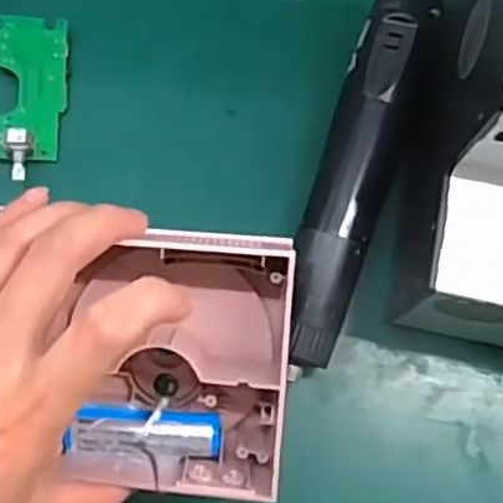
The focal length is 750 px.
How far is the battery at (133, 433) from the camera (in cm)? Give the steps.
Opposite edges: (68, 429), (223, 435)
Physical size ≈ 6.6 cm
Size in the image = √((223 - 68)² + (435 - 429)²) = 155 px
Depth = focal length · physical size / size in the image = 750 · 6.6 / 155 = 31.9 cm
